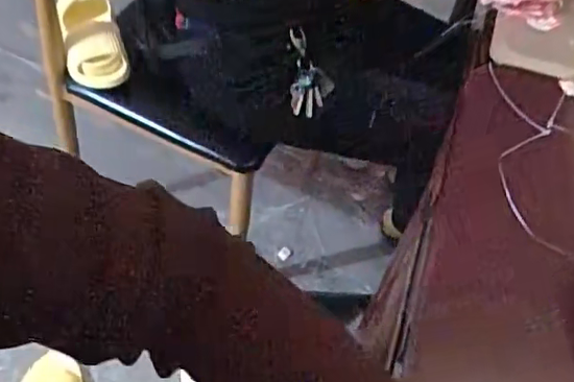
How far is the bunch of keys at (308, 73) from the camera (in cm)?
94.5
